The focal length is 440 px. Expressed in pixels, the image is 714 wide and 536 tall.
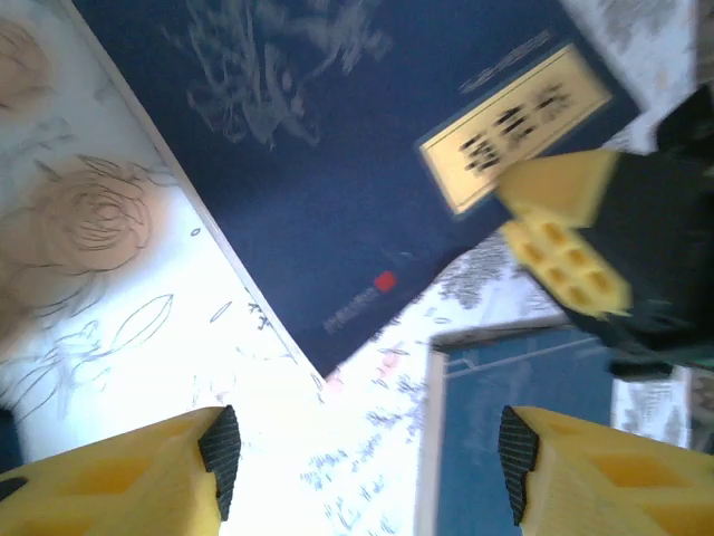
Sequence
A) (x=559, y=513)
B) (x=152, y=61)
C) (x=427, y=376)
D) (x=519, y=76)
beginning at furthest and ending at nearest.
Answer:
(x=427, y=376) → (x=519, y=76) → (x=152, y=61) → (x=559, y=513)

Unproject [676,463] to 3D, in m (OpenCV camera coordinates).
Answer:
(0.048, 0.030, 0.065)

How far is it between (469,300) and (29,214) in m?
0.173

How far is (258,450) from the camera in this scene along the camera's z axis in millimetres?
151

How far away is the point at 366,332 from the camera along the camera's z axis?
0.517 feet

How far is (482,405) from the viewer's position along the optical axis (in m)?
0.213

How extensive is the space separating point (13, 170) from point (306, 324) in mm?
89

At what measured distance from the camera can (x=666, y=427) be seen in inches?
16.59

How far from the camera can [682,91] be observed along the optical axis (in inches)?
13.38

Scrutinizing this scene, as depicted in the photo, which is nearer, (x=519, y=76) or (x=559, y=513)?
(x=559, y=513)

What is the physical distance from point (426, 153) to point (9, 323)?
13.6 cm

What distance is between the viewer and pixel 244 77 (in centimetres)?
13.1

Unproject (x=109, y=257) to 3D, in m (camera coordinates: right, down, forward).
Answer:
(-0.068, -0.003, 0.116)

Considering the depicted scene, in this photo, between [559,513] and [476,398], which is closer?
[559,513]

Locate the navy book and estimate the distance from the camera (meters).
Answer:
[335, 189], 0.149 meters

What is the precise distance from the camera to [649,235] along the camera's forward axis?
0.464 ft

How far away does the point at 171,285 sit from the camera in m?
0.127

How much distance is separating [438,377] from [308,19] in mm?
152
